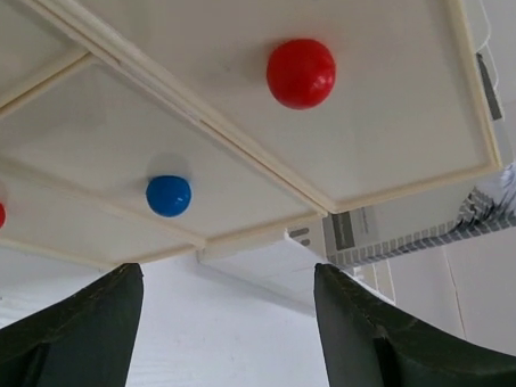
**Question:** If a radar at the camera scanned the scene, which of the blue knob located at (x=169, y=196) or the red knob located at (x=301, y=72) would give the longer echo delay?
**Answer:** the blue knob

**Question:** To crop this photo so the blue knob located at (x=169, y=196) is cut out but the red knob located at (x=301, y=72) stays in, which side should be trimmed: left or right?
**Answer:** left

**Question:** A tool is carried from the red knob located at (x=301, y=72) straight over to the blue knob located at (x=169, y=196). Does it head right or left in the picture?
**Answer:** left

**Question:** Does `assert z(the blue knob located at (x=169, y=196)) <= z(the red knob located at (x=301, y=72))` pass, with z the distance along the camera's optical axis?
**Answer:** no

